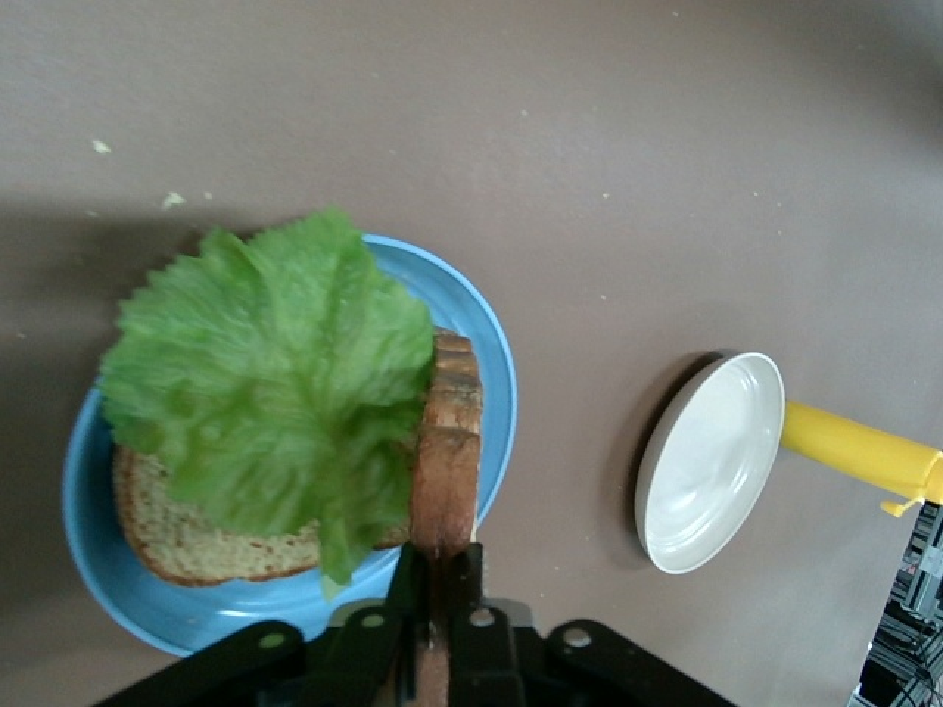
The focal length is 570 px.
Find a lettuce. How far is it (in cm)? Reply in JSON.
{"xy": [267, 367], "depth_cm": 20.9}
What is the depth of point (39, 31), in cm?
17.6
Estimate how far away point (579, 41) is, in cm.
30.1
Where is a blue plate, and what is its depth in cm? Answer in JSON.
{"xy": [179, 619], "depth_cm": 23.8}
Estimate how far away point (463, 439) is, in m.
0.160
